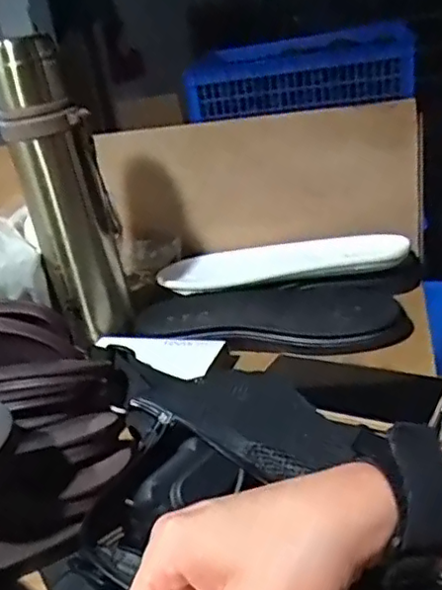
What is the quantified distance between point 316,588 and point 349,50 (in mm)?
2151

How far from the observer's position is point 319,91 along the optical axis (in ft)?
7.514

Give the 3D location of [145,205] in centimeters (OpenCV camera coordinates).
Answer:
(-9.5, -11.4, 80.5)

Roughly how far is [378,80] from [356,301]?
65.93 inches

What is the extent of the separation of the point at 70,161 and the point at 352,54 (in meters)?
1.711

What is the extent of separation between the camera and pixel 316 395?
1.864 ft

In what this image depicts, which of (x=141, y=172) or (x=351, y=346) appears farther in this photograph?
(x=141, y=172)

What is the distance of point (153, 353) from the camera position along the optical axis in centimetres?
63.6

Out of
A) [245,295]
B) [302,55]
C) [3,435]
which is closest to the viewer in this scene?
[3,435]

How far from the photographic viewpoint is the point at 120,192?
799 mm

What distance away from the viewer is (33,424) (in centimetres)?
48.8

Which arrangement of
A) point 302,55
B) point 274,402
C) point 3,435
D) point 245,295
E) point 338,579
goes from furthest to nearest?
1. point 302,55
2. point 245,295
3. point 274,402
4. point 3,435
5. point 338,579

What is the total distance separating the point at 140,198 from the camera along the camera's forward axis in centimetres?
80.1

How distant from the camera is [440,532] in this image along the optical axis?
0.824 ft

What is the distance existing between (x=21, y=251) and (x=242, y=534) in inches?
19.27

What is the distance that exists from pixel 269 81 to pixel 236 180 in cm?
160.4

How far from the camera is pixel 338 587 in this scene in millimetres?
235

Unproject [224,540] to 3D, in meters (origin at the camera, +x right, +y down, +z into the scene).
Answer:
(0.002, 0.096, 0.243)

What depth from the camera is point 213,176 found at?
2.573ft

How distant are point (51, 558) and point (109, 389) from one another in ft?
0.505

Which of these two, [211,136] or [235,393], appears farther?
[211,136]

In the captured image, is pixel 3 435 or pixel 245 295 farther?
pixel 245 295

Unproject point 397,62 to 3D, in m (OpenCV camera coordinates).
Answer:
(0.569, -0.745, 2.058)
